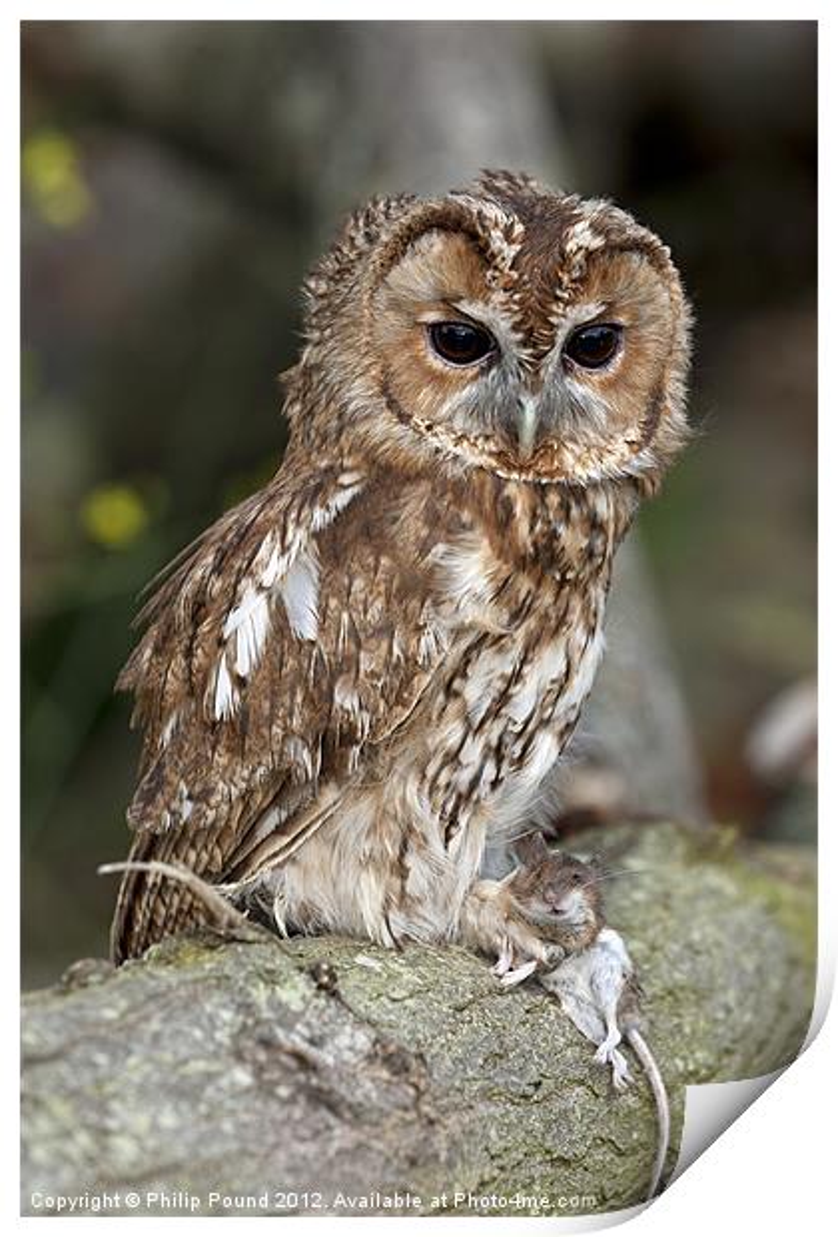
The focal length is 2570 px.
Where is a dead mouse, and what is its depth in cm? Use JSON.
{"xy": [583, 966], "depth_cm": 99.9}
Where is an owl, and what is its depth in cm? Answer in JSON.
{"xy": [412, 573], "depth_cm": 94.7}
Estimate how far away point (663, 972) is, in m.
1.079
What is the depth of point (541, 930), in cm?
99.9
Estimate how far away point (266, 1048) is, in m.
0.861
